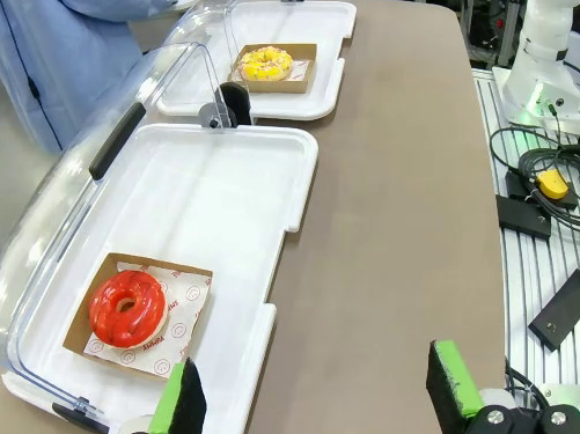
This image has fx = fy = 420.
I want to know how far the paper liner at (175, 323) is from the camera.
17.3 inches from the camera.
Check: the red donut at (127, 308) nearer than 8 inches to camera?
No
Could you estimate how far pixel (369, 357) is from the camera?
16.1 inches or so.
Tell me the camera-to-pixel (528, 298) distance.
Maybe 23.0 inches.
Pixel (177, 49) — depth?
Roughly 18.2 inches.
